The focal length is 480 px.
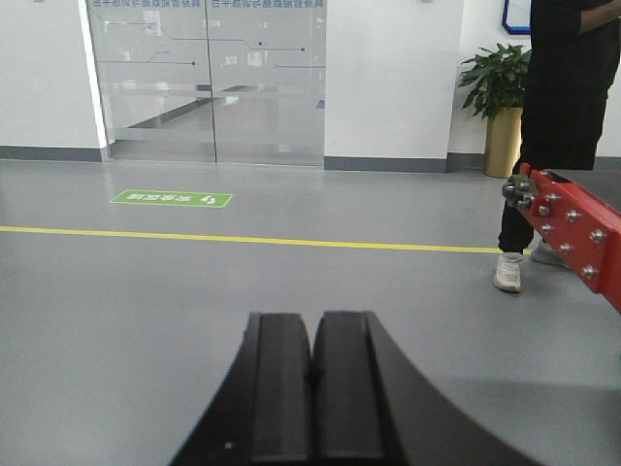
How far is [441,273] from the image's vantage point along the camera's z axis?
7.056ft

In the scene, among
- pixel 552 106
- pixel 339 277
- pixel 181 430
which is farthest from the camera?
pixel 339 277

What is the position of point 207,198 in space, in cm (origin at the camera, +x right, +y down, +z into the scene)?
(-65.5, -12.6, 312.0)

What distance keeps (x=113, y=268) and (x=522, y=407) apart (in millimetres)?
1739

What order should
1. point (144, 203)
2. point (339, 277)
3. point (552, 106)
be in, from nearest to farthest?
point (552, 106), point (339, 277), point (144, 203)

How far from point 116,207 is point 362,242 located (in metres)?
1.55

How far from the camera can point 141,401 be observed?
1410 millimetres

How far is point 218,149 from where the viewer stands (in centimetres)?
389.6

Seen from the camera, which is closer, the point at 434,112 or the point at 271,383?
the point at 271,383

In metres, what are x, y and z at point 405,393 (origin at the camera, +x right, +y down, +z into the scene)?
(0.018, 0.032, 0.088)

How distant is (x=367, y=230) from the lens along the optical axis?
2.61m

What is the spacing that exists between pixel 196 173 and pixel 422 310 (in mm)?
2337

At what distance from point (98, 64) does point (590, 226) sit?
392.5 centimetres

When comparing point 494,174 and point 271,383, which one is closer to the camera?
point 271,383

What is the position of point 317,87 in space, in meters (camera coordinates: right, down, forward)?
(0.074, -0.981, 3.614)

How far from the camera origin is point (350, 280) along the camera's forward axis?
6.865ft

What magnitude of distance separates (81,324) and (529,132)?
6.129 feet

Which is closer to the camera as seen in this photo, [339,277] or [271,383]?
[271,383]

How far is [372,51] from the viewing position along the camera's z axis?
3459 millimetres

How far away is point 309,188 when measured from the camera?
3.31 metres

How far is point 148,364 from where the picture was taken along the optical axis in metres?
1.56

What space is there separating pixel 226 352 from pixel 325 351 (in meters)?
1.59

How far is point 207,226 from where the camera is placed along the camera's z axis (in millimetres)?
2676
